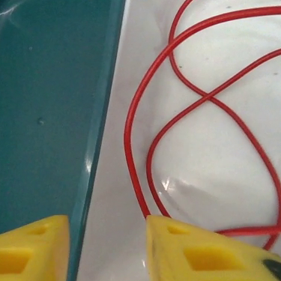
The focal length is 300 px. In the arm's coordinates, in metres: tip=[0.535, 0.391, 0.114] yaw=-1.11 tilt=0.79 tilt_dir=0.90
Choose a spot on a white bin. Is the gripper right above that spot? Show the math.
White bin: pixel (218, 161)
Going straight down, the gripper lands at: (167, 212)
Offset right in the picture: about 0.031 m
Offset up in the picture: about 0.029 m
Picture right, in the arm's axes = (cos(yaw), sin(yaw)) = (cos(-1.11), sin(-1.11)) = (0.445, -0.896)
Picture up, in the arm's axes = (-sin(yaw), cos(yaw)) = (0.896, 0.445)
Move = offset right * picture right + offset up * picture up = 0.031 * (0.445, -0.896) + 0.029 * (0.896, 0.445) = (0.040, -0.015) m
New position = tip + move = (0.535, 0.391) + (0.040, -0.015) = (0.575, 0.376) m
Length of the move = sqrt(0.040^2 + (-0.015)^2) = 0.043 m
Lined up (within 0.02 m)? 0.043 >= 0.02, so no
